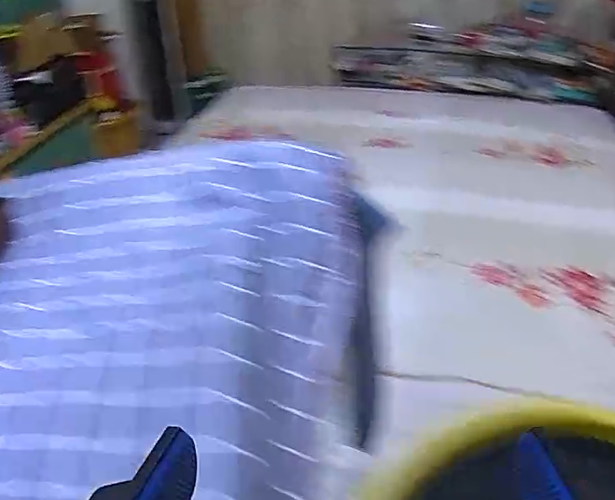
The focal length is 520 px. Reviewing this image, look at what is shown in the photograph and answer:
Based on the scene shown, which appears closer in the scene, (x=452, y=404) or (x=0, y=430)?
(x=0, y=430)

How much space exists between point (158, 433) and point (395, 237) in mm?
1095

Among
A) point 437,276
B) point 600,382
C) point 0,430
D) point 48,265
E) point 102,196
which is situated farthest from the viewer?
point 437,276

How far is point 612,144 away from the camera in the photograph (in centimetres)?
170.4

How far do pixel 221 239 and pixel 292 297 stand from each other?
63 millimetres

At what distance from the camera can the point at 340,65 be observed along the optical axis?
8.102 feet

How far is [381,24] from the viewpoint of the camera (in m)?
2.536

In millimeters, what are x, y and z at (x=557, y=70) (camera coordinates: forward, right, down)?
(2098, 1128, -863)

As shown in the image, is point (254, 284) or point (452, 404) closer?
point (254, 284)

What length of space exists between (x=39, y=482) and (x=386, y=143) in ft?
5.558

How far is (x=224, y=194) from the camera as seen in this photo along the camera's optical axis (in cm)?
38.7

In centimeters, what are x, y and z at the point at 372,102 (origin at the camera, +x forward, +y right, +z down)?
(216.3, 27.1, -63.8)

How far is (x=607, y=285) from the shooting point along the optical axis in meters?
1.051

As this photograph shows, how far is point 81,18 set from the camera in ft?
6.748

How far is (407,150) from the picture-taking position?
1.719 meters

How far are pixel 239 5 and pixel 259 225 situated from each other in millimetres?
2626

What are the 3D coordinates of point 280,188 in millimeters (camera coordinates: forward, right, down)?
(392, -21, -47)

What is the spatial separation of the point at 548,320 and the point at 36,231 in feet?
3.093

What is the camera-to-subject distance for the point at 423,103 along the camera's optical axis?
6.898ft

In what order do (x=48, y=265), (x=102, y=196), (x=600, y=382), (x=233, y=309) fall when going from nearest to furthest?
1. (x=233, y=309)
2. (x=48, y=265)
3. (x=102, y=196)
4. (x=600, y=382)

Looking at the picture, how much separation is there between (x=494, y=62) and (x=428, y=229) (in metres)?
1.341

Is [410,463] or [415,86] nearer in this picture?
[410,463]

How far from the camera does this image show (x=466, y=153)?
5.460 ft
